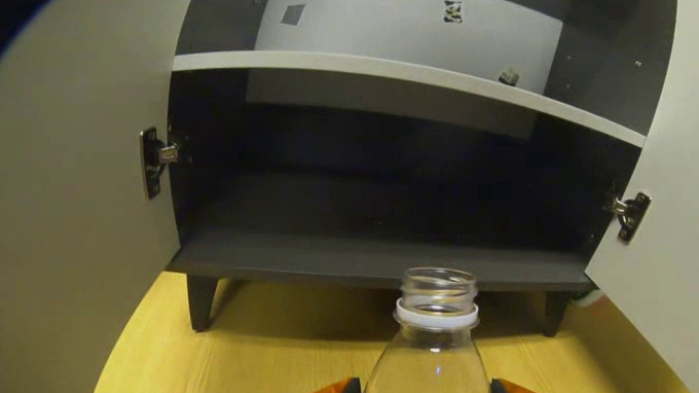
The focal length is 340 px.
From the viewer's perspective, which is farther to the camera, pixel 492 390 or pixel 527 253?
pixel 527 253

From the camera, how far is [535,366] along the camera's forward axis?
294 millimetres

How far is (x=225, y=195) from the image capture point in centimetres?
40.2

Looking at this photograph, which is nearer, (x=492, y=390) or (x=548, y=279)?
(x=492, y=390)

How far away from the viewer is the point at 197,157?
333mm

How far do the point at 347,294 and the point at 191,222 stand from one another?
224mm

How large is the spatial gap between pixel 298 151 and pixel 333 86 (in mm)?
130

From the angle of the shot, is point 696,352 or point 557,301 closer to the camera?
point 696,352

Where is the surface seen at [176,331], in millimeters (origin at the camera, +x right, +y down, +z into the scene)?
(-220, 167, 328)

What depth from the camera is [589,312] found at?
1.257 feet

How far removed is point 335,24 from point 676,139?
18.75 inches

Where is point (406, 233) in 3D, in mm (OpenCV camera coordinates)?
(61, 45, 349)

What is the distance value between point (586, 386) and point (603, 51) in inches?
20.12

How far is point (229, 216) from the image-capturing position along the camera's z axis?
1.156ft

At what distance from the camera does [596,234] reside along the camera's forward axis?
0.941 feet

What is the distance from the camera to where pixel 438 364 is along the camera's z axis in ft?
0.338

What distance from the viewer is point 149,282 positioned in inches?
8.71

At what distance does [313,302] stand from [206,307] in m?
0.137

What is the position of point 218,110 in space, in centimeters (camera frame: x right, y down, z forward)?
(-16.6, -12.4, 37.5)

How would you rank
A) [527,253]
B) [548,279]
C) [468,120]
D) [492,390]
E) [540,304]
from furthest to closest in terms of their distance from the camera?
[468,120], [540,304], [527,253], [548,279], [492,390]

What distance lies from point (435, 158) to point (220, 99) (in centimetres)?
34.7

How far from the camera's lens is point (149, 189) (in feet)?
0.731

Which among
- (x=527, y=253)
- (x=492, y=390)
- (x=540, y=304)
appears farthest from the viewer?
(x=540, y=304)
